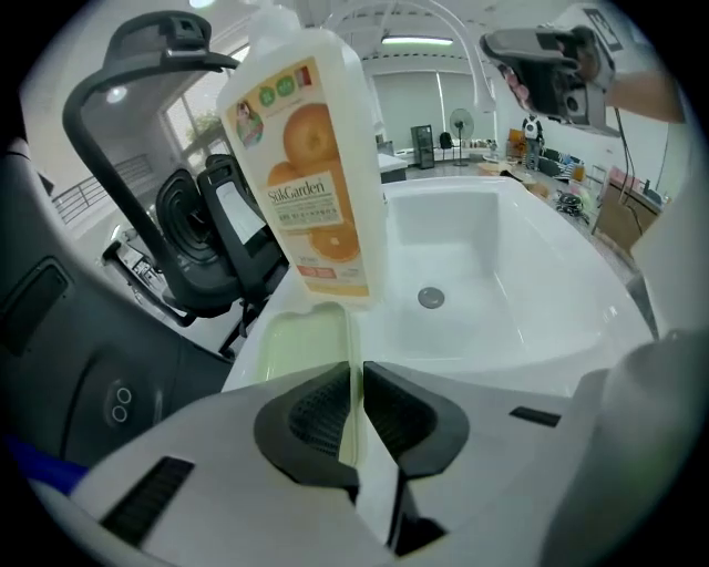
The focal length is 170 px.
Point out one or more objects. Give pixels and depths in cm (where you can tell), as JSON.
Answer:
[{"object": "drain", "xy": [430, 297]}, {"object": "black office chair", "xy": [209, 238], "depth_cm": 37.8}, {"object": "orange-labelled plastic bottle", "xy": [311, 167], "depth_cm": 10.4}, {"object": "shallow pale green dish", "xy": [297, 352]}]

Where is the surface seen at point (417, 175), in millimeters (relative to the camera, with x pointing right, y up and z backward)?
(1477, 2544, -3447)

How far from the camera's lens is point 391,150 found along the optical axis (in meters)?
3.32

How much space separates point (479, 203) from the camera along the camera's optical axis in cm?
33.0

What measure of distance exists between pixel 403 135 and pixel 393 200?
500.3 centimetres

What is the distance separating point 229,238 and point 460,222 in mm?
594

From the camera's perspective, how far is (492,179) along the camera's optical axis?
1.077 feet

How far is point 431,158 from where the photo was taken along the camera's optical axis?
3.45 meters

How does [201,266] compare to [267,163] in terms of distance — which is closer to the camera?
[267,163]

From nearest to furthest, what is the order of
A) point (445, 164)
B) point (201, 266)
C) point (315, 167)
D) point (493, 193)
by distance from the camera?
point (315, 167), point (493, 193), point (201, 266), point (445, 164)

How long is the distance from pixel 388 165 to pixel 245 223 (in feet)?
2.50

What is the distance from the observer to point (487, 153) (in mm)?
3320

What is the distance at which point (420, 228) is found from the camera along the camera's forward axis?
401mm

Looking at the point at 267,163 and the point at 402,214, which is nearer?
the point at 267,163

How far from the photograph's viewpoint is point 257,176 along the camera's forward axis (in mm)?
112

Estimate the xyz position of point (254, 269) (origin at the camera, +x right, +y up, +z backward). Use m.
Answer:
(-0.282, 0.037, -0.432)

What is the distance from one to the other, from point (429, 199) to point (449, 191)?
5.7cm

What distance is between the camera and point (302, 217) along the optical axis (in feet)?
0.41
